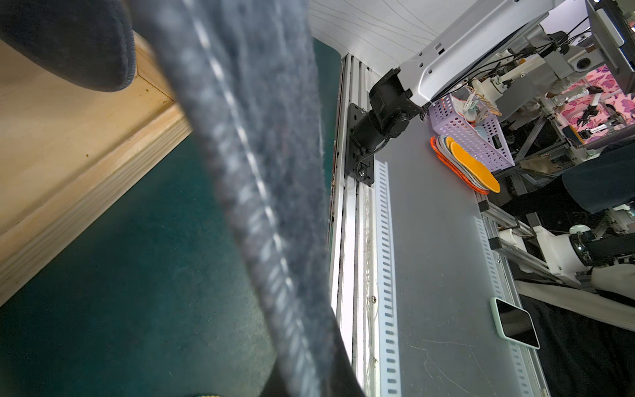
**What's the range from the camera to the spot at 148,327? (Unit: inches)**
8 in

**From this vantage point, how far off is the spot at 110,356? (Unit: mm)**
194 mm

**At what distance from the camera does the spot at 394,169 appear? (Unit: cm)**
52 cm

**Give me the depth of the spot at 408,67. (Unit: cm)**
36 cm

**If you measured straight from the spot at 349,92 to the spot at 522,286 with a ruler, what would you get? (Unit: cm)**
83 cm

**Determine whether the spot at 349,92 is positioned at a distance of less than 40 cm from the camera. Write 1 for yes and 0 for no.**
0

